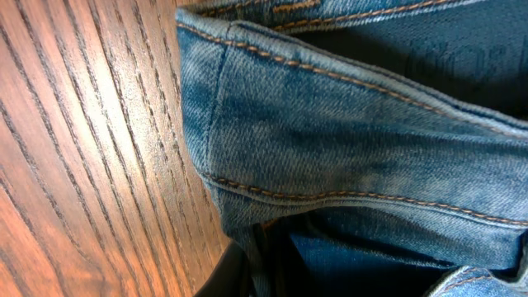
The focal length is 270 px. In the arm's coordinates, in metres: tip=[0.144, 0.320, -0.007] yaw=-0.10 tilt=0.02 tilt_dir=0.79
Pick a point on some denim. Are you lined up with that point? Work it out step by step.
Denim: at (355, 110)
Where the gripper would land: (262, 232)
Offset right in the picture ~ 0.024 m
Offset up in the picture ~ 0.050 m
Picture right, in the arm's axes = (cos(yaw), sin(yaw)) = (cos(-0.10), sin(-0.10)) = (0.995, -0.100)
Picture up, in the arm's axes = (-sin(yaw), cos(yaw)) = (0.100, 0.995)
Move = offset right * picture right + offset up * picture up = 0.024 * (0.995, -0.100) + 0.050 * (0.100, 0.995) = (0.029, 0.047) m
Target = tip + move = (0.144, 0.320) + (0.029, 0.047) = (0.173, 0.367) m
Length of the move = sqrt(0.029**2 + 0.047**2) = 0.055 m
Lined up (within 0.02 m)? 0.055 >= 0.02, so no
